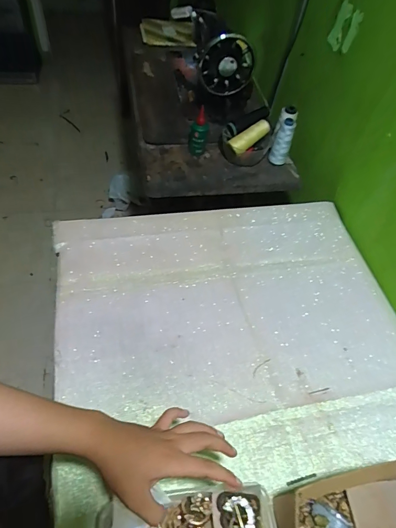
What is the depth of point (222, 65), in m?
0.81
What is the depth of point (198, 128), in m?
0.84
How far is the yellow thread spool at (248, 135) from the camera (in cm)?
86.0
